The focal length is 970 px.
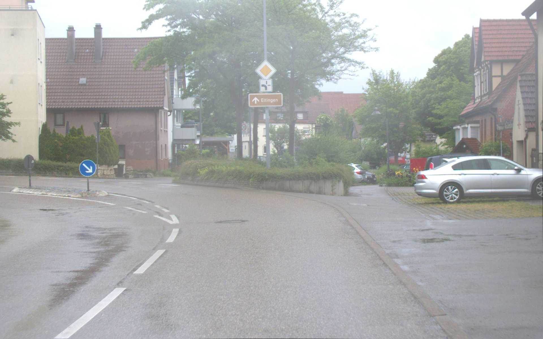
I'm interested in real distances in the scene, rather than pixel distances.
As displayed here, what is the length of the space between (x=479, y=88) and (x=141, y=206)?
4750 centimetres

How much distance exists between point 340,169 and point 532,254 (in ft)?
76.6

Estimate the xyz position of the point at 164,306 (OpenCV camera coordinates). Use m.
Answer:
(-1.06, 1.40, 9.75)

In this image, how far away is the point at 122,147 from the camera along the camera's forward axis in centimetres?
6222

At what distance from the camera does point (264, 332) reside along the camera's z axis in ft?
27.1

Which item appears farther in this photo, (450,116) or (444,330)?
(450,116)

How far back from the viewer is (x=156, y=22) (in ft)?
147

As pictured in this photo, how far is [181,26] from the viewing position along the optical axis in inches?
1765

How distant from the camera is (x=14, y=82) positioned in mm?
59011

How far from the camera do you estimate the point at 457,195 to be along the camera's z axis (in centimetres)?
2986

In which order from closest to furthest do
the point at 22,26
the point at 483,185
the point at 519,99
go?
the point at 483,185
the point at 519,99
the point at 22,26

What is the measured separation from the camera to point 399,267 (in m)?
12.7

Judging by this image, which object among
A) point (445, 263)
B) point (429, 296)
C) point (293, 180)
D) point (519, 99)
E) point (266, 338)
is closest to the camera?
point (266, 338)

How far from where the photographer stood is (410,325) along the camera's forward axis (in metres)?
8.62

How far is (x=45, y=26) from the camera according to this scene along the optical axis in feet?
194

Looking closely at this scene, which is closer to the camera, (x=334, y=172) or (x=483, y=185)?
(x=483, y=185)

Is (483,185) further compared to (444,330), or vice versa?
(483,185)

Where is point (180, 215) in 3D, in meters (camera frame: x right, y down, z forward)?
(-2.20, 1.22, 23.84)

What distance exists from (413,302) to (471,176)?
20523 millimetres

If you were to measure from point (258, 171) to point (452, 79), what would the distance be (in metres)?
43.4

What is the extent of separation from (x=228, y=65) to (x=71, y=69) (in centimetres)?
3294

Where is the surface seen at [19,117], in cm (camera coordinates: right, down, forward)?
(-1522, -292, 5907)

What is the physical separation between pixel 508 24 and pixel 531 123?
1481cm
